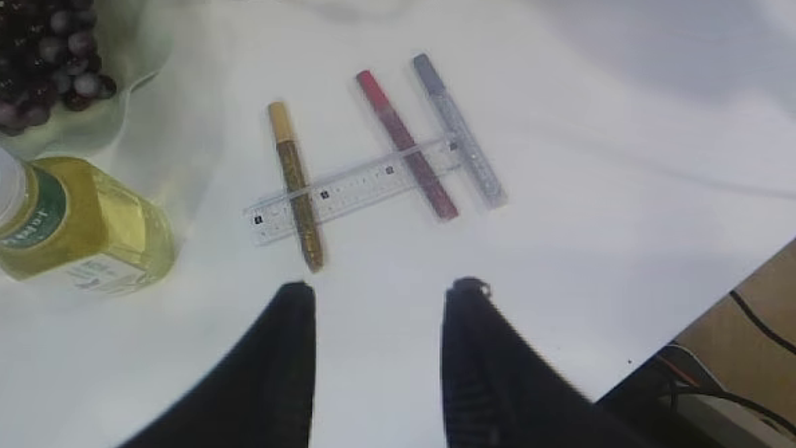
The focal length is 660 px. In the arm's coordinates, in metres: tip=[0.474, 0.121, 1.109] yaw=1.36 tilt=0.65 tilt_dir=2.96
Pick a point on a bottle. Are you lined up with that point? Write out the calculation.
Bottle: pixel (59, 223)
Where the gripper would land if lowered straight down: (382, 338)
Gap right in the image: about -0.161 m
Gap up in the image: about 0.053 m
Image right, in the arm's axes = (cos(yaw), sin(yaw)) = (cos(1.36), sin(1.36)) = (0.209, 0.978)
Image up, in the arm's axes = (-sin(yaw), cos(yaw)) = (-0.978, 0.209)
Move = gap right * image right + gap up * image up = -0.161 * (0.209, 0.978) + 0.053 * (-0.978, 0.209) = (-0.085, -0.146) m
Goal = tip + move = (0.474, 0.121) + (-0.085, -0.146) = (0.389, -0.025) m
Length of the move = sqrt((-0.085)^2 + (-0.146)^2) = 0.169 m
Lined up (within 0.02 m)? 0.169 >= 0.02, so no
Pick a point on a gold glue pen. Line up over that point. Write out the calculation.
Gold glue pen: pixel (288, 152)
Where the gripper would land if lowered straight down: (382, 338)
Gap right in the image: about -0.070 m
Gap up in the image: about 0.130 m
Image right, in the arm's axes = (cos(yaw), sin(yaw)) = (cos(1.36), sin(1.36)) = (0.209, 0.978)
Image up, in the arm's axes = (-sin(yaw), cos(yaw)) = (-0.978, 0.209)
Move = gap right * image right + gap up * image up = -0.070 * (0.209, 0.978) + 0.130 * (-0.978, 0.209) = (-0.142, -0.041) m
Goal = tip + move = (0.474, 0.121) + (-0.142, -0.041) = (0.332, 0.080) m
Length of the move = sqrt((-0.142)^2 + (-0.041)^2) = 0.148 m
Lined up before the move (within 0.02 m)? 0.148 >= 0.02, so no
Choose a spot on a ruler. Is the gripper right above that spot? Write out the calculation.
Ruler: pixel (365, 185)
Where the gripper would land if lowered straight down: (382, 338)
Gap right in the image: about -0.014 m
Gap up in the image: about 0.107 m
Image right, in the arm's axes = (cos(yaw), sin(yaw)) = (cos(1.36), sin(1.36)) = (0.209, 0.978)
Image up, in the arm's axes = (-sin(yaw), cos(yaw)) = (-0.978, 0.209)
Move = gap right * image right + gap up * image up = -0.014 * (0.209, 0.978) + 0.107 * (-0.978, 0.209) = (-0.108, 0.009) m
Goal = tip + move = (0.474, 0.121) + (-0.108, 0.009) = (0.366, 0.130) m
Length of the move = sqrt((-0.108)^2 + 0.009^2) = 0.108 m
Lined up (within 0.02 m)? 0.108 >= 0.02, so no
